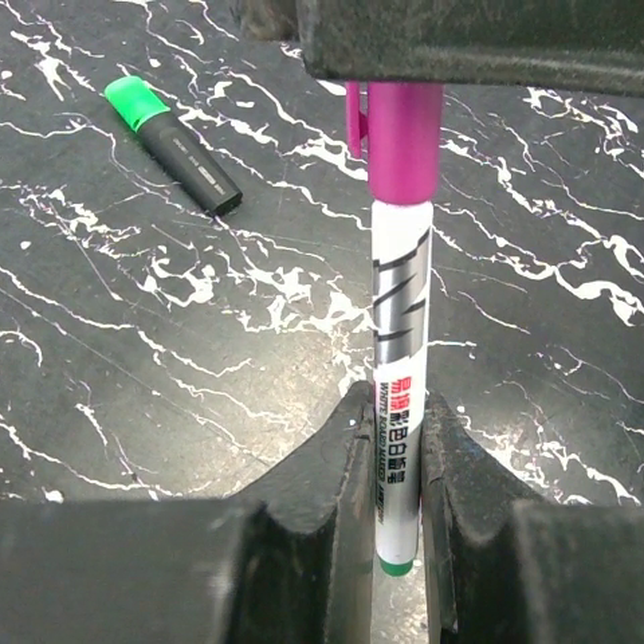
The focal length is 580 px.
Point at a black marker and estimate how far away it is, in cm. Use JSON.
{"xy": [168, 140], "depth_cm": 35.8}
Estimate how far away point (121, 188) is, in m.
0.357
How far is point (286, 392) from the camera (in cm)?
33.4
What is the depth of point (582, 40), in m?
0.081
